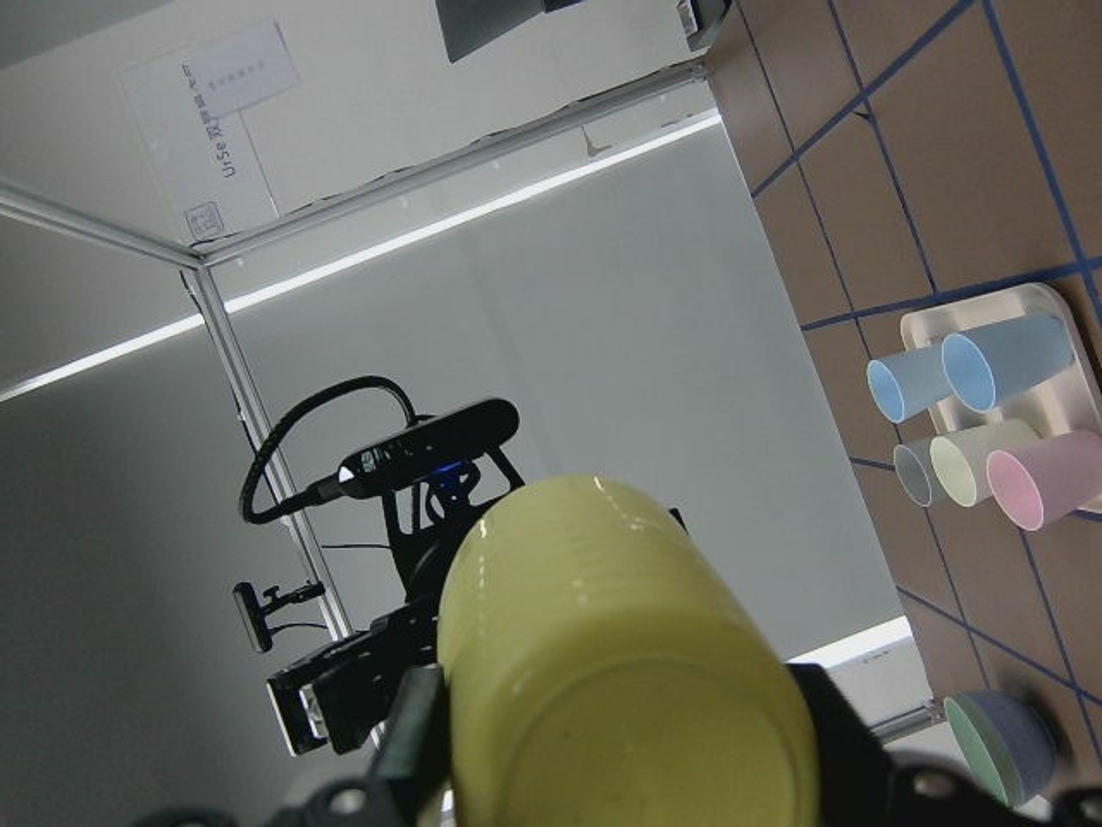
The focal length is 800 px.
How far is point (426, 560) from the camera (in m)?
0.341
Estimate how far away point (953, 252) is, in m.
0.827
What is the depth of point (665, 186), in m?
2.406
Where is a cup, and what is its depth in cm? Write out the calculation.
Position in the image: (992, 362)
Endpoints: (999, 323), (1017, 395)
Size in the image = √((1017 - 999)² + (395 - 323)²) = 74 px
Physical size ≈ 6.4 cm
Depth = focal length · physical size / size in the image = 800 · 6.4 / 74 = 69.2 cm
